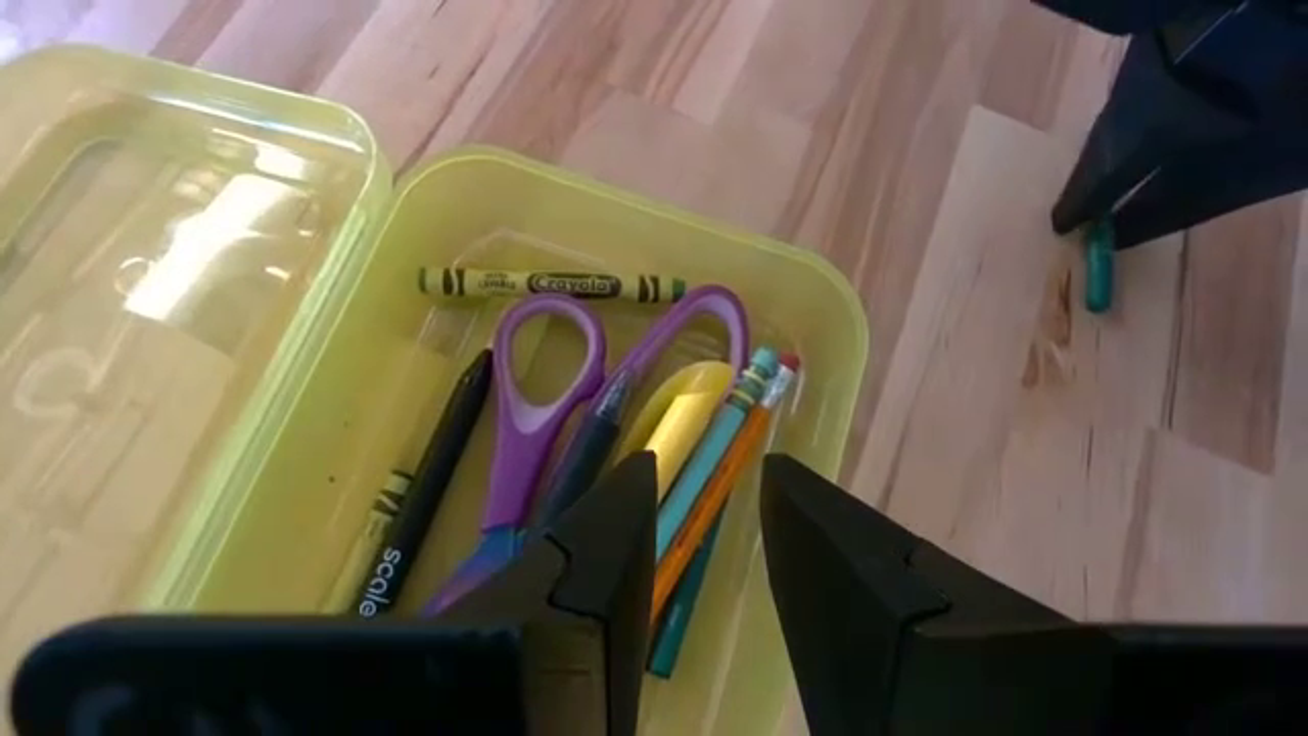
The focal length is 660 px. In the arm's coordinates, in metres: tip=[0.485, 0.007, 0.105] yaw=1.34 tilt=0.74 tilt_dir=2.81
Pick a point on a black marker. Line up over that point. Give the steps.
Black marker: pixel (419, 510)
Going straight down, the gripper lands at: (670, 550)
Offset right in the image: about -0.070 m
Offset up in the image: about 0.010 m
Image right, in the arm's axes = (cos(yaw), sin(yaw)) = (cos(1.34), sin(1.34)) = (0.229, 0.973)
Image up, in the arm's axes = (-sin(yaw), cos(yaw)) = (-0.973, 0.229)
Move = offset right * image right + offset up * image up = -0.070 * (0.229, 0.973) + 0.010 * (-0.973, 0.229) = (-0.026, -0.066) m
New position = tip + move = (0.485, 0.007) + (-0.026, -0.066) = (0.459, -0.059) m
Length of the move = sqrt((-0.026)^2 + (-0.066)^2) = 0.071 m
Lined up to begin with (within 0.02 m)? 0.071 >= 0.02, so no
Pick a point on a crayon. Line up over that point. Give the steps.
Crayon: pixel (552, 285)
Going straight down, the gripper lands at: (670, 550)
Offset right in the image: about -0.036 m
Offset up in the image: about 0.079 m
Image right, in the arm's axes = (cos(yaw), sin(yaw)) = (cos(1.34), sin(1.34)) = (0.229, 0.973)
Image up, in the arm's axes = (-sin(yaw), cos(yaw)) = (-0.973, 0.229)
Move = offset right * image right + offset up * image up = -0.036 * (0.229, 0.973) + 0.079 * (-0.973, 0.229) = (-0.085, -0.017) m
New position = tip + move = (0.485, 0.007) + (-0.085, -0.017) = (0.400, -0.010) m
Length of the move = sqrt((-0.085)^2 + (-0.017)^2) = 0.087 m
Lined up to begin with (within 0.02 m)? 0.087 >= 0.02, so no
